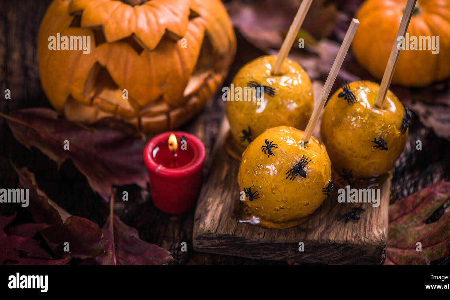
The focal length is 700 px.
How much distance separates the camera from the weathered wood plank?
52.7 cm
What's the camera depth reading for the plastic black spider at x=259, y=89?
54.4 cm
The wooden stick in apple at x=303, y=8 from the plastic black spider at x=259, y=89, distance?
7.0 cm
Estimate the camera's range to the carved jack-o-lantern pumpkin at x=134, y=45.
59.3 cm
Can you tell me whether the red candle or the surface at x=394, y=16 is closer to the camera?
The red candle
